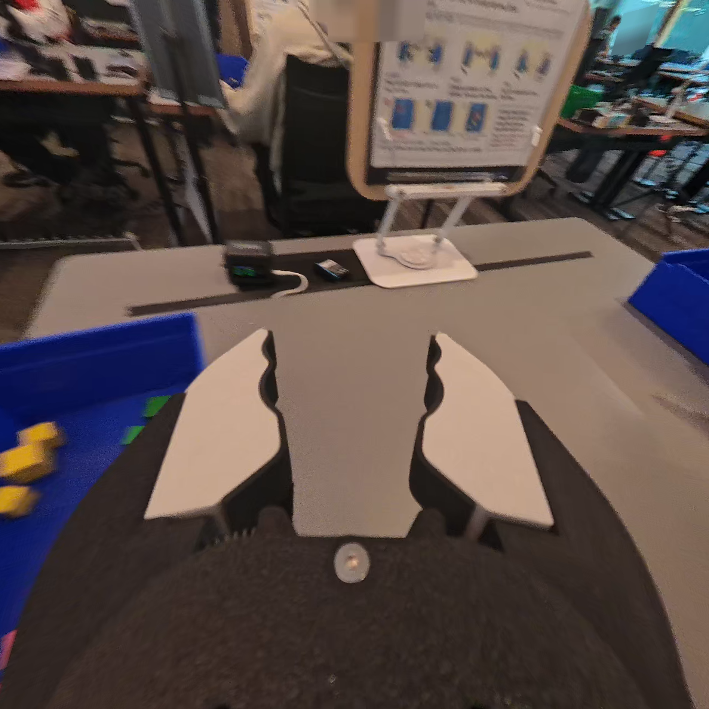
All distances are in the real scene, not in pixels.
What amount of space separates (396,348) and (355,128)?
299 mm

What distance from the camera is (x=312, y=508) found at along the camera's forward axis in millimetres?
304

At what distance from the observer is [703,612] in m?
0.282

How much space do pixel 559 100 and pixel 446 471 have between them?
63.3 centimetres

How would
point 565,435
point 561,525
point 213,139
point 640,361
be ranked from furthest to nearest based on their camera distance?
point 213,139
point 640,361
point 565,435
point 561,525

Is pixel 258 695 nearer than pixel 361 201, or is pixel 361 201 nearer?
pixel 258 695

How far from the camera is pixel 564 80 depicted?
0.436 metres

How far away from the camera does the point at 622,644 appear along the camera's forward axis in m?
0.045

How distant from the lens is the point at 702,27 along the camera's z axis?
4.307 m

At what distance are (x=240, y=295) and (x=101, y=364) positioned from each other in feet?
0.737

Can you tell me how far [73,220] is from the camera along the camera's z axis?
73.86 inches

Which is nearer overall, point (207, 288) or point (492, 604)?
point (492, 604)

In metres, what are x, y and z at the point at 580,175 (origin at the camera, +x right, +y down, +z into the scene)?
(2.141, -1.694, 2.836)

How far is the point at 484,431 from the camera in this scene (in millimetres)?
79

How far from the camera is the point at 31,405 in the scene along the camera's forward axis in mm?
316

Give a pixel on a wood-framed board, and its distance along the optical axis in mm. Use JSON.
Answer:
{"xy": [458, 93], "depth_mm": 398}

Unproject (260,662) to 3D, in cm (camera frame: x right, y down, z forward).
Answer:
(-1.2, 4.0, 3.9)

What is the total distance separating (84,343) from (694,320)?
866 mm
